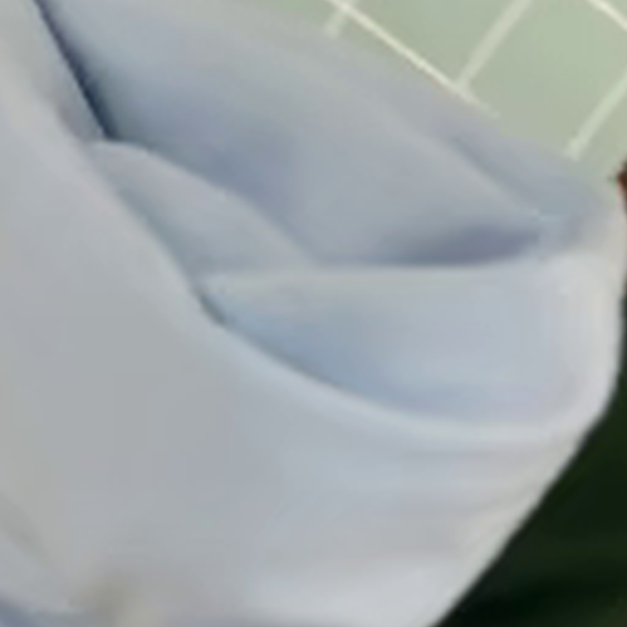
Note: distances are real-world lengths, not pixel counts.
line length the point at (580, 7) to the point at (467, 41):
46 mm
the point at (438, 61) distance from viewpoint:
442 mm
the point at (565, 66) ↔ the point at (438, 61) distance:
52 mm
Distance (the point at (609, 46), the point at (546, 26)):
27 mm
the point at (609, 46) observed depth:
457 mm
